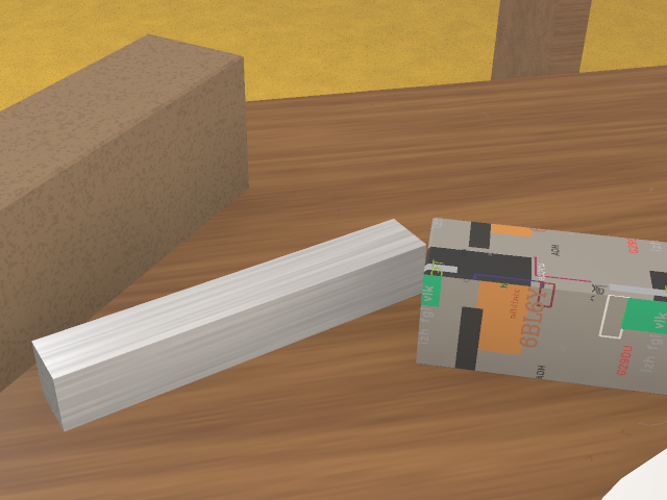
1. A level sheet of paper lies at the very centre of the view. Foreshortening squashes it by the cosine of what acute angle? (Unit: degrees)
56°
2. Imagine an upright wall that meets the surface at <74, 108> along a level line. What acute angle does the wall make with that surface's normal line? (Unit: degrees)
0°
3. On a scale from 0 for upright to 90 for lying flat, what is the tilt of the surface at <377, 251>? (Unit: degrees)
90°
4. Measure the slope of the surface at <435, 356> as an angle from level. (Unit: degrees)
90°
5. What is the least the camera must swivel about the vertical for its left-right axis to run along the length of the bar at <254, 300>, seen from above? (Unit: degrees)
32°
